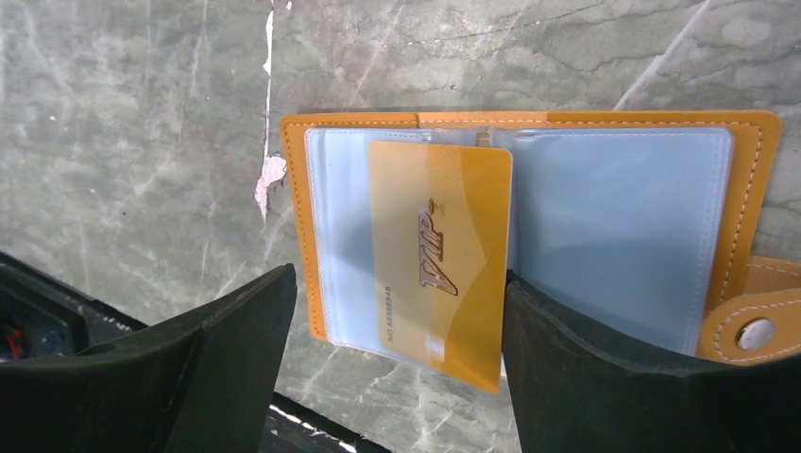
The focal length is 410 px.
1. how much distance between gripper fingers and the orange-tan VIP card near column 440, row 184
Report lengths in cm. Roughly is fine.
The orange-tan VIP card near column 440, row 184 is 4 centimetres away.
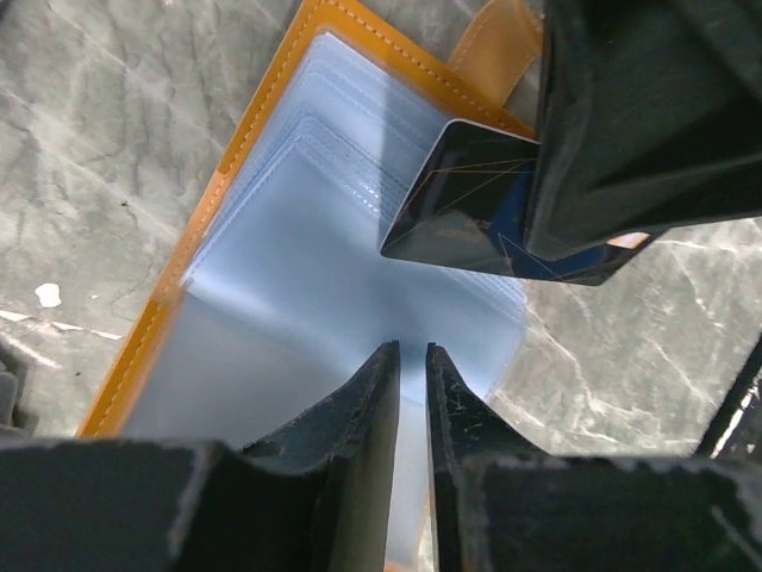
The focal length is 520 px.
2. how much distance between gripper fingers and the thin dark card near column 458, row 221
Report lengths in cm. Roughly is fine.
The thin dark card near column 458, row 221 is 4 centimetres away.
